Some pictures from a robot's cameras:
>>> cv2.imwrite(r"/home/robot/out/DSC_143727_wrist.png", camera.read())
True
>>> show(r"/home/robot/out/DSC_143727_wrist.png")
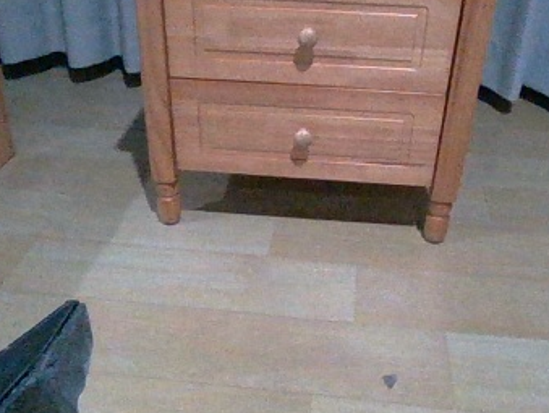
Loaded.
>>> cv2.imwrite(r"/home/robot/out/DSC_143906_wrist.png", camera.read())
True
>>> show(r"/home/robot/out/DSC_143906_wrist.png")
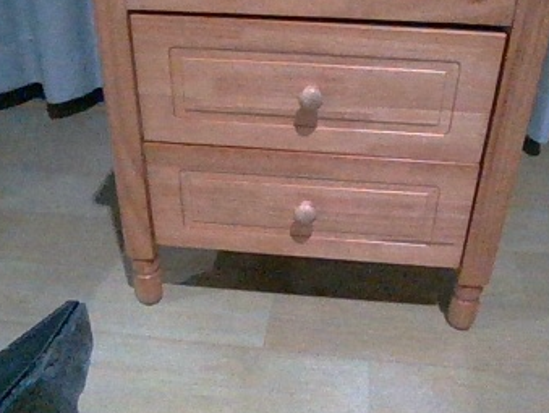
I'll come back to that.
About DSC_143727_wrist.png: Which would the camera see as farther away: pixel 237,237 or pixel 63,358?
Pixel 237,237

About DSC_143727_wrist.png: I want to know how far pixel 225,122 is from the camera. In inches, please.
Roughly 34.2 inches

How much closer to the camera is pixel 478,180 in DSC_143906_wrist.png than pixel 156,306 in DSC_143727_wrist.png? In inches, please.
7.8 inches

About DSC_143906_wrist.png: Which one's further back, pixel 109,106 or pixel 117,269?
Pixel 117,269

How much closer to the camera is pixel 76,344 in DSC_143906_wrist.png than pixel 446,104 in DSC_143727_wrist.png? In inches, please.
28.7 inches

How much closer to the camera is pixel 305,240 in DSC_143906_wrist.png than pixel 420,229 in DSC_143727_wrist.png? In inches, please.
11.2 inches

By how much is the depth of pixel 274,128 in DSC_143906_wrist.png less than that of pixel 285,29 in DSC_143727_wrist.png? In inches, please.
5.2 inches

